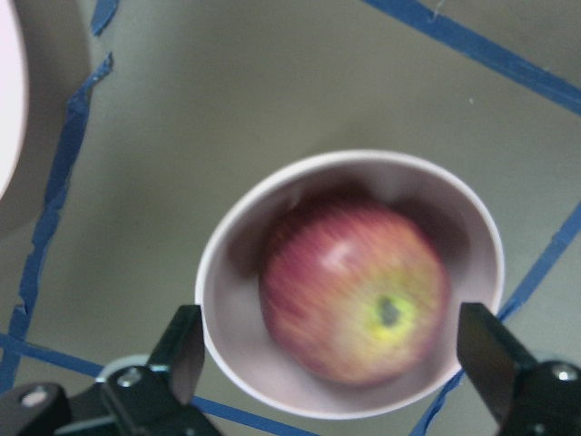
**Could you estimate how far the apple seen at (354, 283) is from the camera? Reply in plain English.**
Along the camera's viewing axis, the apple seen at (354, 283) is 15.2 centimetres out.

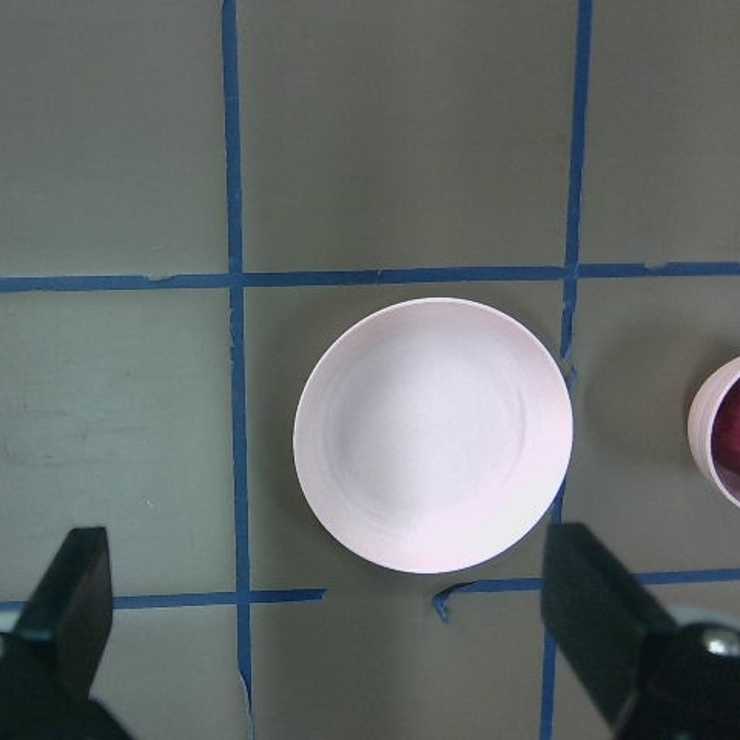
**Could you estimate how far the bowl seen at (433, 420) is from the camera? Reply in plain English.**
Along the camera's viewing axis, the bowl seen at (433, 420) is 52.2 centimetres out.

